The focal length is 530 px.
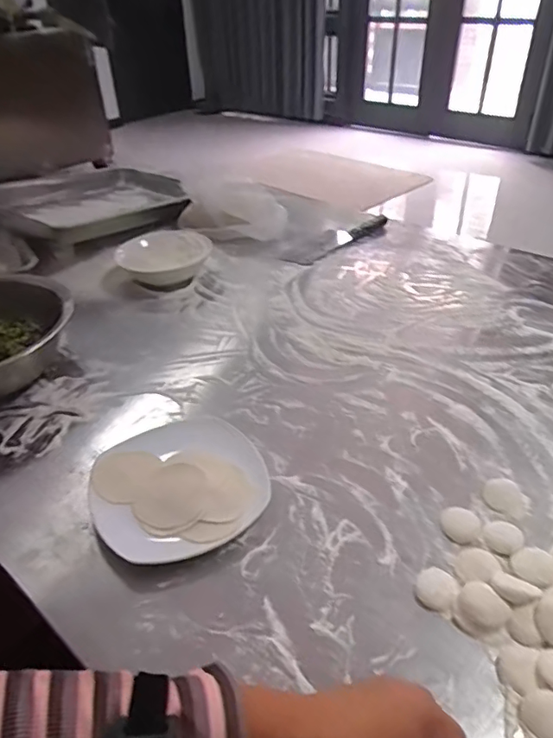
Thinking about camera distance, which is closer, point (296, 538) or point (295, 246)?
point (296, 538)

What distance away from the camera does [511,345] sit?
0.761 meters

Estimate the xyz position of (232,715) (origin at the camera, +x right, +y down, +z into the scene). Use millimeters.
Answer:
(-24, 189, 288)

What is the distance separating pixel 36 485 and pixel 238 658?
1.071 feet

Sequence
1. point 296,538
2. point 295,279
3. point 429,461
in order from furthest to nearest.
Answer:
point 295,279
point 429,461
point 296,538

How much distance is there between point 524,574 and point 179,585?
31.4cm

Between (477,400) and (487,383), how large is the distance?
0.143 ft

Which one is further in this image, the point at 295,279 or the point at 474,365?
the point at 295,279

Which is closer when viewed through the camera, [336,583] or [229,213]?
[336,583]

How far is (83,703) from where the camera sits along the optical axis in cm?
27.8

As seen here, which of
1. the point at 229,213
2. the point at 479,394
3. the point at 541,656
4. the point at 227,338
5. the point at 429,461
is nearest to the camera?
the point at 541,656

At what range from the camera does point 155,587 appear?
48.8cm

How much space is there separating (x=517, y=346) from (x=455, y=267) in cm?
25.9

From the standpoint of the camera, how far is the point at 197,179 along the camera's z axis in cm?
113.3

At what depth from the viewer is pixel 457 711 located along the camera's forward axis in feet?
1.289

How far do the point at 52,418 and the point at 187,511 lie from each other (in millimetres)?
252

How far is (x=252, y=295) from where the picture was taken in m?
0.913

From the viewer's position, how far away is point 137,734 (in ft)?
0.892

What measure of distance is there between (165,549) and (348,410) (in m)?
0.281

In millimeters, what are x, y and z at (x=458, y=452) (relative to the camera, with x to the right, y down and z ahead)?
(207, 95, 598)

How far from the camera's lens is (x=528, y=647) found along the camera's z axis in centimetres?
42.3

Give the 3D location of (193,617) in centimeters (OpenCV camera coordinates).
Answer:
(-7.2, 21.7, 45.9)

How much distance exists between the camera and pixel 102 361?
77.9 centimetres
